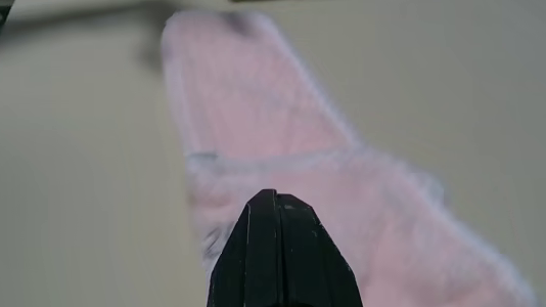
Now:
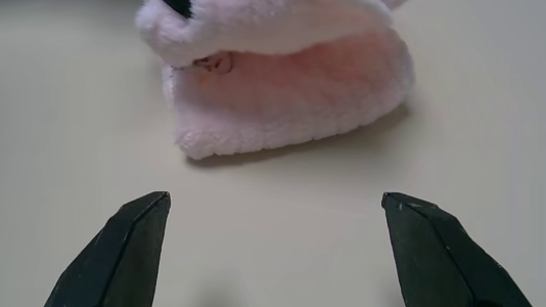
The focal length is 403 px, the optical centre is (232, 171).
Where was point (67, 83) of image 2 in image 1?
[55, 177]
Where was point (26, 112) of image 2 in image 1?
[11, 206]
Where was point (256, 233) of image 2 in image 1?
out of view
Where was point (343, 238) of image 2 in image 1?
out of view
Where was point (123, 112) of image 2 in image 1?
[106, 208]
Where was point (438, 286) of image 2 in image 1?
on the gripper
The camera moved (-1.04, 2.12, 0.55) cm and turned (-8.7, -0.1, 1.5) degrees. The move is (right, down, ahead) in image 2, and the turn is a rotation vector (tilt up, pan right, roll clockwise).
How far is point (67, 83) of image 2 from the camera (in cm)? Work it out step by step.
Match in image 1: (55, 177)
Lens distortion: small
With the camera's turn undone = (55, 177) rotated by (8.7, 0.1, -1.5) degrees = (54, 120)
Parallax in y = 120 - 83 = 37 px
Pixels from centre = 120 - 171 = -51 px
Depth = (focal length * move down - pixels from centre * move ahead) / parallax = (403 * 2.12 - (-51) * 0.55) / 37 = (854.36 - (-28.05)) / 37 = 882.41 / 37 = 23.8 cm
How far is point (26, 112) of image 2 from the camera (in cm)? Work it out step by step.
Match in image 1: (11, 206)
Lens distortion: small
With the camera's turn undone = (11, 206) rotated by (8.7, 0.1, -1.5) degrees = (13, 150)
Parallax in y = 150 - 112 = 38 px
Pixels from centre = 150 - 171 = -21 px
Depth = (focal length * move down - pixels from centre * move ahead) / parallax = (403 * 2.12 - (-21) * 0.55) / 38 = (854.36 - (-11.55)) / 38 = 865.91 / 38 = 22.8 cm
